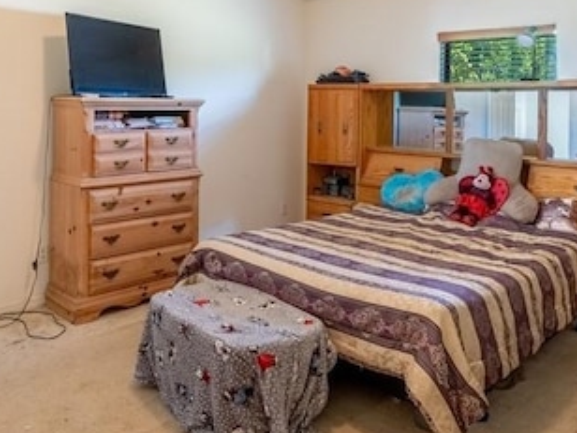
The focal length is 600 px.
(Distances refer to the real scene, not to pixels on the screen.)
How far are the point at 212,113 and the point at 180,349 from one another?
2987mm

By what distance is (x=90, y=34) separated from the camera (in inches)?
154

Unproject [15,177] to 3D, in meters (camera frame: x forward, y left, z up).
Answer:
(3.89, 1.82, 0.26)

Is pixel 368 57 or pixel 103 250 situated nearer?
pixel 103 250

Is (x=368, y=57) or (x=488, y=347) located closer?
(x=488, y=347)

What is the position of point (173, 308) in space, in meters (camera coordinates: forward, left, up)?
(2.63, 0.52, -0.41)

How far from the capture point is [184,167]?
14.1ft

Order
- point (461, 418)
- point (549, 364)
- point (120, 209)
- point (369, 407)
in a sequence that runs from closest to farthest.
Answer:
point (461, 418) → point (369, 407) → point (549, 364) → point (120, 209)

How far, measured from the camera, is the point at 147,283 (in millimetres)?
4109

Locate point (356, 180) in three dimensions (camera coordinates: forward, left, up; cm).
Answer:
(524, -57, 30)

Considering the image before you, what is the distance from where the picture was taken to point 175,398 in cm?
254

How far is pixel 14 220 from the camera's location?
390cm

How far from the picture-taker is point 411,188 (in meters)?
4.52

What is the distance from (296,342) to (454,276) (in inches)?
33.9

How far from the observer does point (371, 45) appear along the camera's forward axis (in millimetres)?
5456

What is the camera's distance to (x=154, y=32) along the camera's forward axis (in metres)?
4.35

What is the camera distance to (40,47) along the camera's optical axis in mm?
3950

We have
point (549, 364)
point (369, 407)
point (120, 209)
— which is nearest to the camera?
point (369, 407)

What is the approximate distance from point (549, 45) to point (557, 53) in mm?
92

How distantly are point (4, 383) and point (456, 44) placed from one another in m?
4.11

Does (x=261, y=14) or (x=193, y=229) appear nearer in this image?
(x=193, y=229)

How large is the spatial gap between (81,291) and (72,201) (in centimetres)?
58

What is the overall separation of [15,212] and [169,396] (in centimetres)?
203
